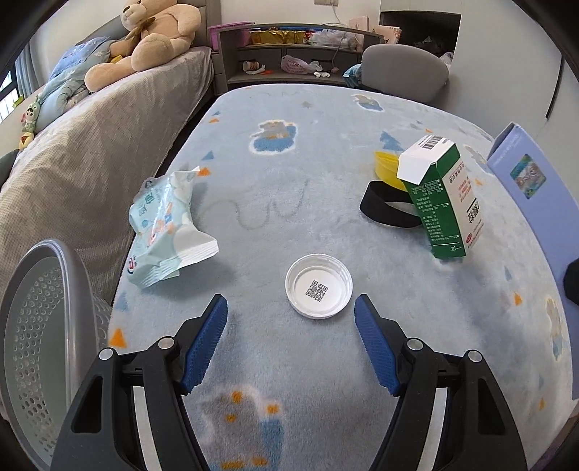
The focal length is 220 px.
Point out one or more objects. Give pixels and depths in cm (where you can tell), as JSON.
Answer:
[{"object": "yellow lid", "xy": [387, 169], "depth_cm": 16.5}, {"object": "black band", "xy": [387, 210]}, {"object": "crumpled wipes packet", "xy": [167, 225], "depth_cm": 12.0}, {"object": "grey perforated basket", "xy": [40, 326]}, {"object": "green-and-white carton", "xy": [440, 198], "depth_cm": 12.0}, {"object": "white cap", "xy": [318, 285], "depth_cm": 13.9}]

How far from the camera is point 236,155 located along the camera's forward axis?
0.217 m

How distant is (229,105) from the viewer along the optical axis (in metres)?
0.306

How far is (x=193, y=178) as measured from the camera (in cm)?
16.5

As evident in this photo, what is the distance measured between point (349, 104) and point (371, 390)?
39.2 cm

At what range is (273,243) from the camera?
15.7 centimetres

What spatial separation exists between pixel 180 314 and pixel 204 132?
0.769 feet

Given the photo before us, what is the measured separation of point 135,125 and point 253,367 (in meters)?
0.805

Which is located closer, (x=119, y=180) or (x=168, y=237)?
(x=168, y=237)

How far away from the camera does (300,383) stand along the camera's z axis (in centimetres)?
10.6

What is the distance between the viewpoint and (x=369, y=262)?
14.9 cm

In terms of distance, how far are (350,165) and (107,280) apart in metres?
0.668

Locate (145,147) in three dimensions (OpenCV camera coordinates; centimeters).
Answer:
(-51.9, -35.7, 61.2)

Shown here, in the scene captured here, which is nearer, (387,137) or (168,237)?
(168,237)

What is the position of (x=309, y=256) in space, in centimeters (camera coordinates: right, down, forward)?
(1.1, 0.6, 13.8)

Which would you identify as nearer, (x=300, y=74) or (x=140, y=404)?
(x=140, y=404)

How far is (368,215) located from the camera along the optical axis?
16.8 cm

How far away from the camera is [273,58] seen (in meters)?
0.973
